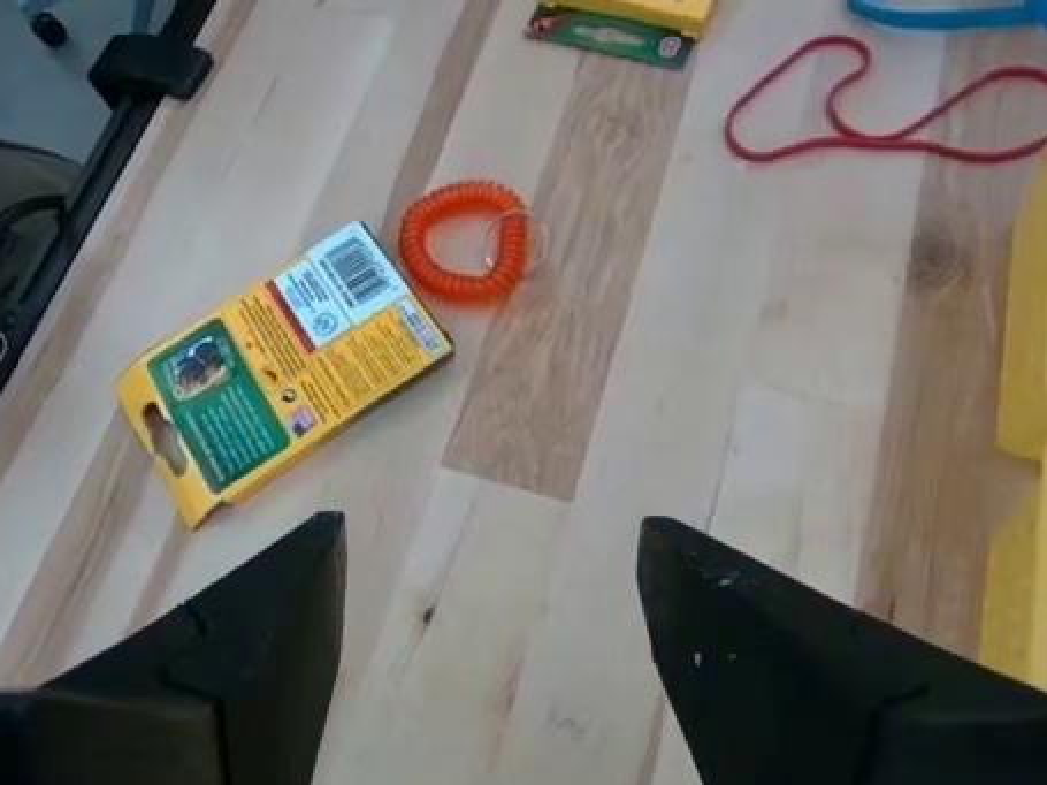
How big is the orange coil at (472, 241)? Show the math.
Physical size ≈ 4.9 cm
Endpoints: (401, 241), (530, 241)
Size in pixels = 530 - 401 = 129 px
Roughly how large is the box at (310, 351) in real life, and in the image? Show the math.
Physical size ≈ 11.2 cm
Endpoints: (150, 452), (410, 290)
Size in pixels = √((410 - 150)² + (452 - 290)²) = 306 px
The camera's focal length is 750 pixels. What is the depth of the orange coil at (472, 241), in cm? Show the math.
Depth = focal length · physical size / size in pixels = 750 · 4.9 / 129 = 28.5 cm
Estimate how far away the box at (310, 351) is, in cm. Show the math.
Depth = focal length · physical size / size in pixels = 750 · 11.2 / 306 = 27.5 cm
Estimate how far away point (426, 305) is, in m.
0.283
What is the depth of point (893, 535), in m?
0.226
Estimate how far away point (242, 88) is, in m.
0.342
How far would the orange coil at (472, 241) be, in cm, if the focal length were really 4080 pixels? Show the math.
Depth = focal length · physical size / size in pixels = 4080 · 4.9 / 129 = 155.0 cm
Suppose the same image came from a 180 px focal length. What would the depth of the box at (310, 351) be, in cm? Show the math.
Depth = focal length · physical size / size in pixels = 180 · 11.2 / 306 = 6.6 cm
